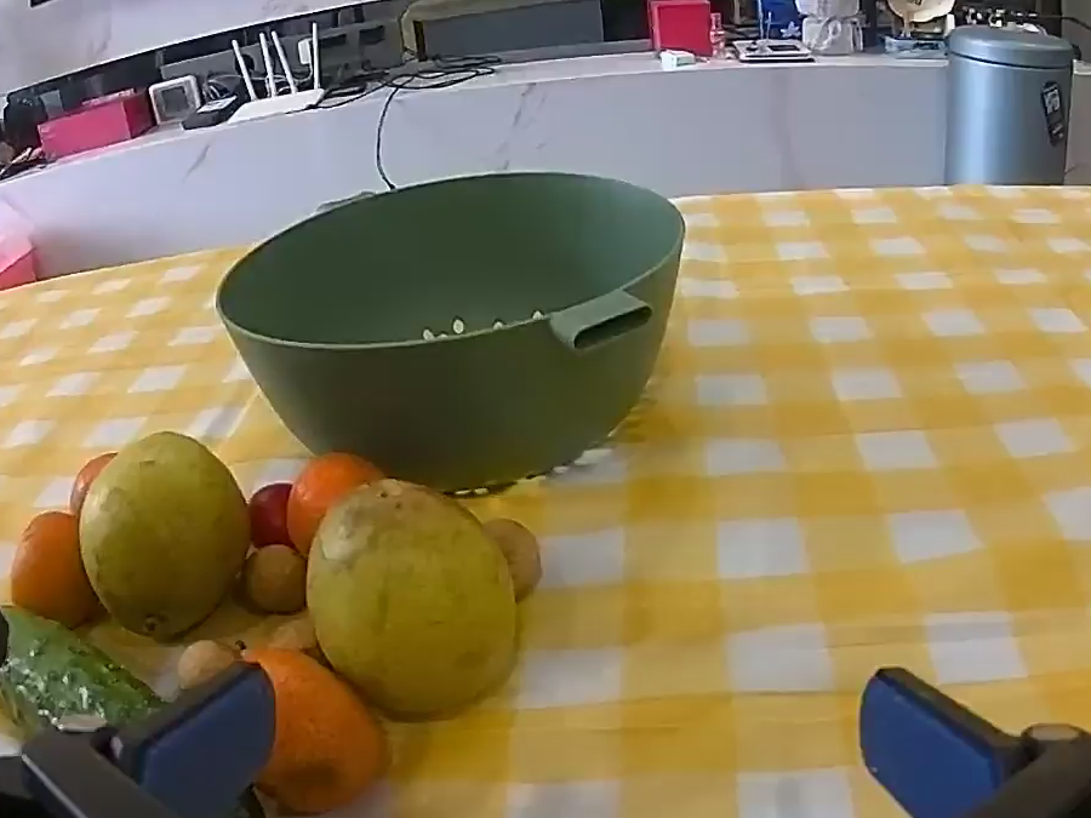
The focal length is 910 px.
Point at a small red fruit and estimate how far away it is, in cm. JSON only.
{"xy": [270, 502], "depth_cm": 32.6}
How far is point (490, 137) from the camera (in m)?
1.732
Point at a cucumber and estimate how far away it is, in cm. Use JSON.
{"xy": [55, 671], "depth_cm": 23.8}
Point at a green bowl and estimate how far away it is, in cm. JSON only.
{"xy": [554, 273], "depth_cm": 45.2}
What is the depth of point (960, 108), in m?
1.523
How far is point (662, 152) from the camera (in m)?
1.742
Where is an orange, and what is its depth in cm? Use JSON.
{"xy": [331, 749], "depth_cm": 22.0}
